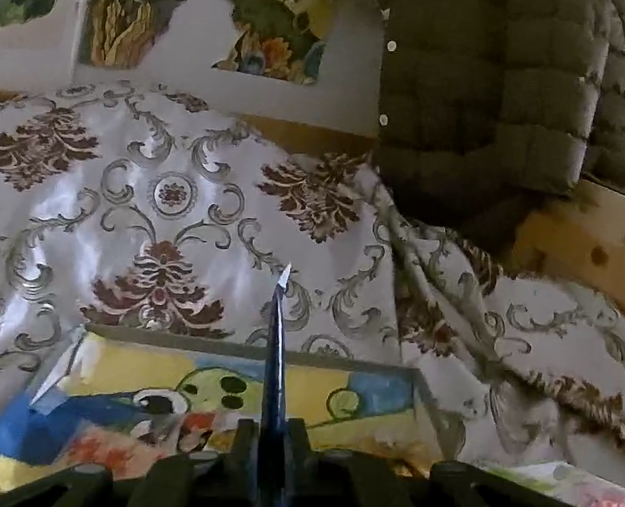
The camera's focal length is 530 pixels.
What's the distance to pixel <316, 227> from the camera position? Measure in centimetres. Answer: about 70.9 centimetres
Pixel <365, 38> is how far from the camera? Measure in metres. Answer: about 1.131 metres
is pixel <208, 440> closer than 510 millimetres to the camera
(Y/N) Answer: Y
